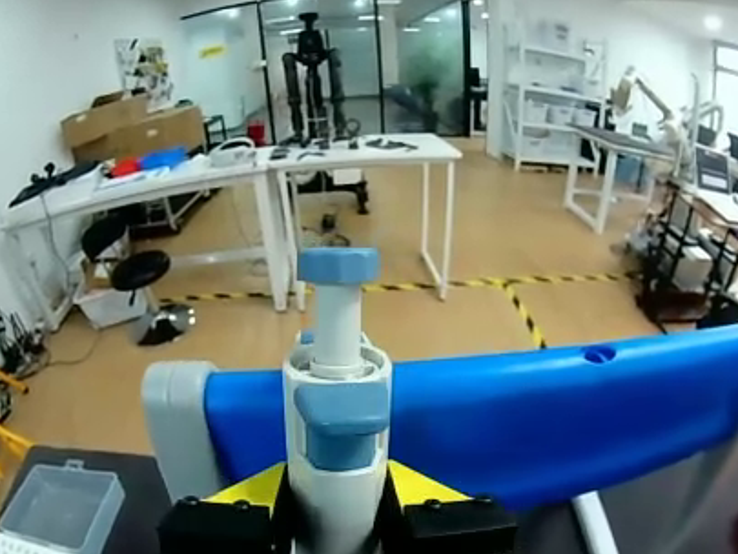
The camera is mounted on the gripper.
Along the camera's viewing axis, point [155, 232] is 9.3ft out.
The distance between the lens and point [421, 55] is 16.0ft.
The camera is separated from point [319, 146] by 5.5ft.
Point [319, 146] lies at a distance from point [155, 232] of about 6.3ft.
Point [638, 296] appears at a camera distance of 6.2ft.
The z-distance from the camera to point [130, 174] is 5.1ft.
